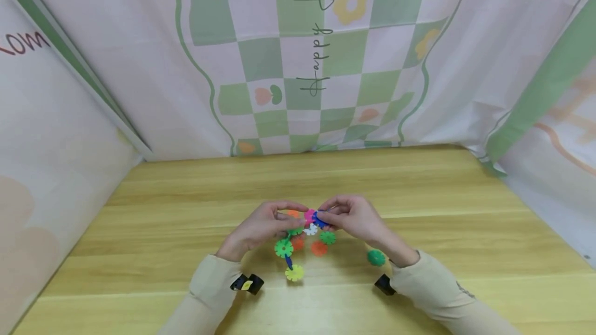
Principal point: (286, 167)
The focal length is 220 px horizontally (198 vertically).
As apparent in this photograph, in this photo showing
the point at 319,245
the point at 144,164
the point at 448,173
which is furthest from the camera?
the point at 144,164

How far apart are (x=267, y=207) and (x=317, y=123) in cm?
30.2

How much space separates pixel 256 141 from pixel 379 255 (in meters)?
0.433

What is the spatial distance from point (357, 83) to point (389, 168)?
27.0 centimetres

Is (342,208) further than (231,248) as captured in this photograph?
Yes

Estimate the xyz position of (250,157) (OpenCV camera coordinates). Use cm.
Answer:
(-11.4, -3.4, 69.8)

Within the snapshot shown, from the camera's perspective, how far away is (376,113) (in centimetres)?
57.0

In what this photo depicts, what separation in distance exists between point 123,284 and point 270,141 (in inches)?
18.57

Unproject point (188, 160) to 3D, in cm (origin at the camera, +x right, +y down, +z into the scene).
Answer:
(-30.9, -2.3, 69.6)

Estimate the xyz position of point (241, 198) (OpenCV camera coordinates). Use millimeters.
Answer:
(-115, 87, 562)

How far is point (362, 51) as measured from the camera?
43.8 cm

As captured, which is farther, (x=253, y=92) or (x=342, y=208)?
(x=253, y=92)

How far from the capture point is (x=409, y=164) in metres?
0.615

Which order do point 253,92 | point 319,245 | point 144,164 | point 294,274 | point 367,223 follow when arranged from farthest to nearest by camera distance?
point 144,164 > point 253,92 > point 319,245 > point 294,274 > point 367,223

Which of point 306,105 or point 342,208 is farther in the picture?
point 306,105

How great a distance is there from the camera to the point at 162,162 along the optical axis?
2.249 feet

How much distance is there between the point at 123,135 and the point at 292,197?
0.497 meters

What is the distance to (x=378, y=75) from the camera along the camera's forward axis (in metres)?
0.476

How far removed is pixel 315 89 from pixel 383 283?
435 mm

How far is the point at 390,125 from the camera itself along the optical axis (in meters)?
0.620

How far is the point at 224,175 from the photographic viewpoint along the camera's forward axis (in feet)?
2.085

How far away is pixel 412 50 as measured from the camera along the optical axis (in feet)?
1.445

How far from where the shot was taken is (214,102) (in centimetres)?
53.5
